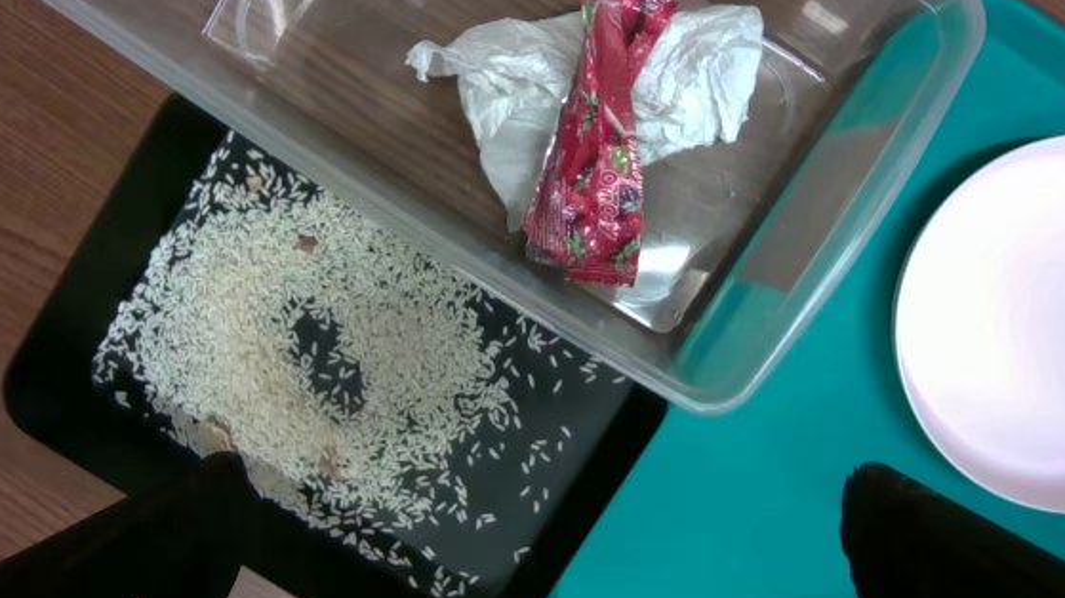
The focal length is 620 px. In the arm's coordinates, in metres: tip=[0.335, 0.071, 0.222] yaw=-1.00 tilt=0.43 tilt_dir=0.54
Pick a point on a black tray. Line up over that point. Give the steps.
Black tray: at (60, 410)
Where the gripper would land: (542, 323)
Offset right in the picture ~ -0.241 m
Offset up in the picture ~ -0.045 m
Picture right, in the arm's axes = (cos(yaw), sin(yaw)) = (cos(-1.00), sin(-1.00)) = (0.540, -0.841)
Picture up, in the arm's axes = (-sin(yaw), cos(yaw)) = (0.841, 0.540)
Move = offset right * picture right + offset up * picture up = -0.241 * (0.540, -0.841) + (-0.045) * (0.841, 0.540) = (-0.168, 0.178) m
Target = tip + move = (0.335, 0.071) + (-0.168, 0.178) = (0.167, 0.249) m
Distance to move = sqrt((-0.168)**2 + 0.178**2) = 0.245 m
Lined up before moving (within 0.02 m)? 0.245 >= 0.02, so no
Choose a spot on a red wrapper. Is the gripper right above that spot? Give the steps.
Red wrapper: at (583, 212)
Where the gripper would land: (542, 323)
Offset right in the picture ~ 0.017 m
Offset up in the picture ~ 0.054 m
Picture right, in the arm's axes = (cos(yaw), sin(yaw)) = (cos(-1.00), sin(-1.00)) = (0.540, -0.841)
Picture up, in the arm's axes = (-sin(yaw), cos(yaw)) = (0.841, 0.540)
Move = offset right * picture right + offset up * picture up = 0.017 * (0.540, -0.841) + 0.054 * (0.841, 0.540) = (0.055, 0.015) m
Target = tip + move = (0.335, 0.071) + (0.055, 0.015) = (0.390, 0.086) m
Distance to move = sqrt(0.055**2 + 0.015**2) = 0.057 m
Lined up (within 0.02 m)? 0.057 >= 0.02, so no
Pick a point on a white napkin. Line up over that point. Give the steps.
White napkin: at (513, 58)
Where the gripper would land: (542, 323)
Offset right in the picture ~ -0.014 m
Offset up in the picture ~ 0.118 m
Picture right, in the arm's axes = (cos(yaw), sin(yaw)) = (cos(-1.00), sin(-1.00)) = (0.540, -0.841)
Picture up, in the arm's axes = (-sin(yaw), cos(yaw)) = (0.841, 0.540)
Move = offset right * picture right + offset up * picture up = -0.014 * (0.540, -0.841) + 0.118 * (0.841, 0.540) = (0.092, 0.075) m
Target = tip + move = (0.335, 0.071) + (0.092, 0.075) = (0.427, 0.146) m
Distance to move = sqrt(0.092**2 + 0.075**2) = 0.119 m
Lined up before moving (within 0.02 m)? 0.119 >= 0.02, so no
